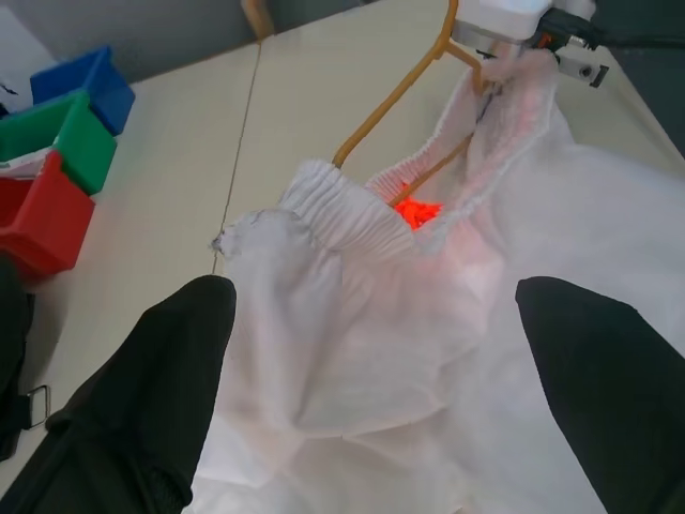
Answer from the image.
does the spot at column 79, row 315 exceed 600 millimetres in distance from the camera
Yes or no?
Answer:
no
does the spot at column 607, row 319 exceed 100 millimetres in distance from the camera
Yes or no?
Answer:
no
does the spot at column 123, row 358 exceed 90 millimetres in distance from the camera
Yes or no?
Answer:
no
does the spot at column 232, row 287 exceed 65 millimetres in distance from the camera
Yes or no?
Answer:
yes
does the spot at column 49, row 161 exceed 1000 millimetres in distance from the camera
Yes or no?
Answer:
no
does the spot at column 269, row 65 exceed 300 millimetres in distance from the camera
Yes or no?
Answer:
yes
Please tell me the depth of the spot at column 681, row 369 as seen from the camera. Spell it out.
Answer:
sixty-three millimetres
